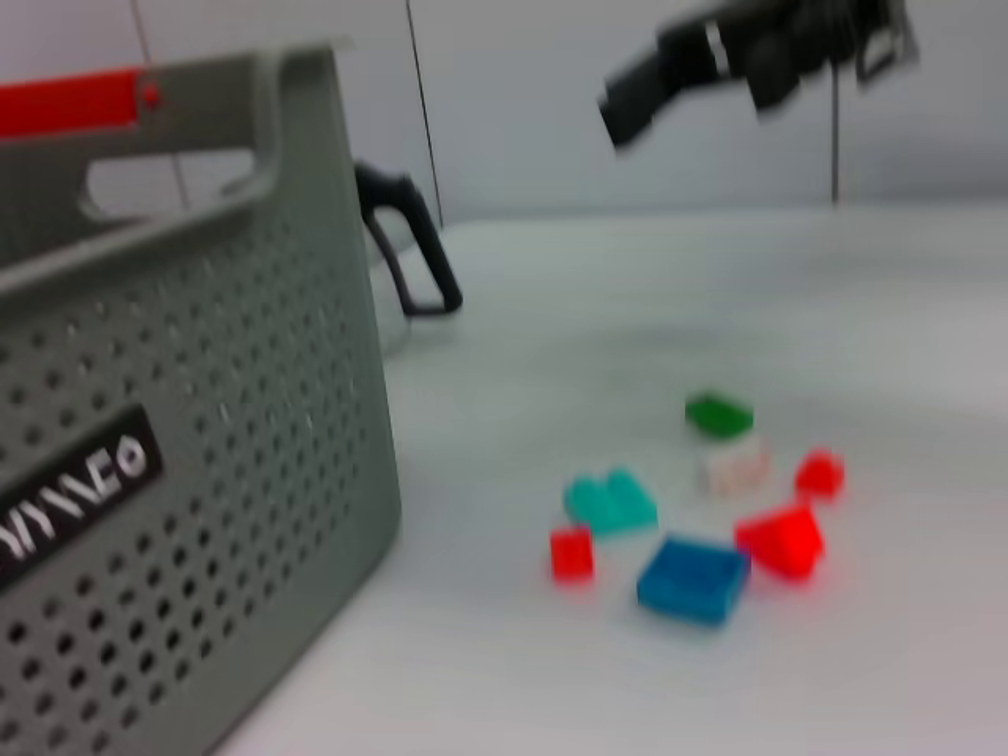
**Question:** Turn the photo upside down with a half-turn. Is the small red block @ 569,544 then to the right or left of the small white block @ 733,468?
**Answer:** Right

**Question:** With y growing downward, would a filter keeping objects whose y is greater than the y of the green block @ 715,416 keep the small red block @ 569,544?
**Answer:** Yes

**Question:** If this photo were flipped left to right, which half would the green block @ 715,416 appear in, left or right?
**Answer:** Left

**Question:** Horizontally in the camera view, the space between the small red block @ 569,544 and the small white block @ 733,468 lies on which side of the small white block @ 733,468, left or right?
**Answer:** Left

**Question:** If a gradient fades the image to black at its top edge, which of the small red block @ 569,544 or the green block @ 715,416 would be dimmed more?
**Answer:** The green block

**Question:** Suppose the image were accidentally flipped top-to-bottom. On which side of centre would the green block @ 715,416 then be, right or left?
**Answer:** Right

